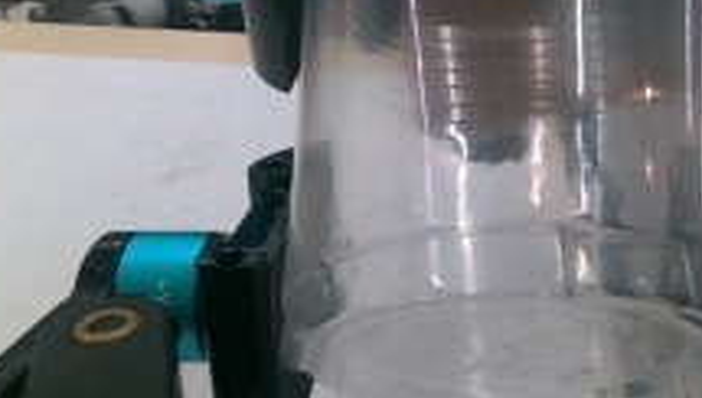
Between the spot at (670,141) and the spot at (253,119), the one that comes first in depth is the spot at (670,141).
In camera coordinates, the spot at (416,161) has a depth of 0.077 m.
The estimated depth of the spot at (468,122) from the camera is 0.076 m.
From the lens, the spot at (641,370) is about 0.079 m away.
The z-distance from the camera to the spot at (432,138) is 0.077 m.
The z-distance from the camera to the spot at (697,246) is 0.071 m.
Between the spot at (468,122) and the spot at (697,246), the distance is 0.027 m.
